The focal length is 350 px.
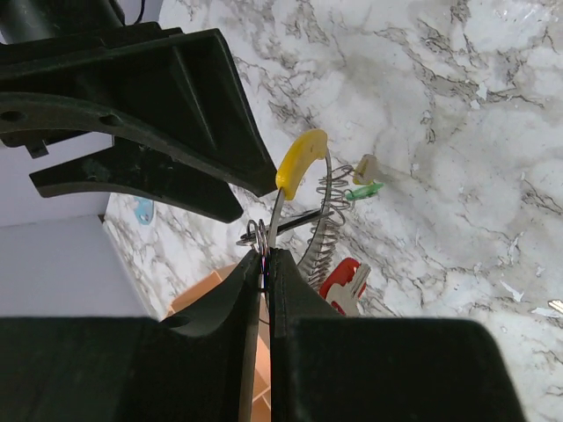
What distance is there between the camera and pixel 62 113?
0.130 metres

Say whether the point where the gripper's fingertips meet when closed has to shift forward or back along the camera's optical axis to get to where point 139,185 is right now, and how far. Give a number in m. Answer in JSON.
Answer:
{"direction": "forward", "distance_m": 0.061}

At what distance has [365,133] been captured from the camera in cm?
34.1

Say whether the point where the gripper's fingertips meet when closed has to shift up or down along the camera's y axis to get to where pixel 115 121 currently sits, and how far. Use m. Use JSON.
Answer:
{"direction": "up", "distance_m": 0.057}

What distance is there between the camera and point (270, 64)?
0.411 metres

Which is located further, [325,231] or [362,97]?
[362,97]

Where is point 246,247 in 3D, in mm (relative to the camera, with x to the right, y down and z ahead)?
(-52, 44, 477)

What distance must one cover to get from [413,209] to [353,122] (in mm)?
106

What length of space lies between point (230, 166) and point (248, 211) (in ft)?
1.006

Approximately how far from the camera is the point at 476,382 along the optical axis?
0.098 feet

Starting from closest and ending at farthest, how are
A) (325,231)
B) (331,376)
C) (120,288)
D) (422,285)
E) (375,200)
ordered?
(331,376), (325,231), (422,285), (375,200), (120,288)

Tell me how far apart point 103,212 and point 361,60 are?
750 mm

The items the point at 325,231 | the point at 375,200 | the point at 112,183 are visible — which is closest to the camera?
the point at 112,183

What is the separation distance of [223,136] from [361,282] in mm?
121

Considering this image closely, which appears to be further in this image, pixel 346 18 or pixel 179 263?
pixel 179 263

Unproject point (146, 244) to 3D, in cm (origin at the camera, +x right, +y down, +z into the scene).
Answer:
(-27.2, 5.7, 67.6)

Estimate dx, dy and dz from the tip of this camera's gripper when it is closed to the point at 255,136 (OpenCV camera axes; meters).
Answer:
(-0.007, -0.058, 0.022)

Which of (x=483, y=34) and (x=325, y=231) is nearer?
(x=325, y=231)

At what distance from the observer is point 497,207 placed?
0.274 meters

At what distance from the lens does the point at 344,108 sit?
35.3 centimetres

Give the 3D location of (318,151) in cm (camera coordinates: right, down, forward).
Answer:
(1.8, -3.3, 17.8)

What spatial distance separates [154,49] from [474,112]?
24.7cm

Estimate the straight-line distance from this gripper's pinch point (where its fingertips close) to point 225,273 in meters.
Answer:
0.332

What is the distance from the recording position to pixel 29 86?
4.94 inches

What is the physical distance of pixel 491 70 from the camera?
0.265m

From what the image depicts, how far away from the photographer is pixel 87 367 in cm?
3.0

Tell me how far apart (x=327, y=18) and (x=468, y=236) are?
25.6 cm
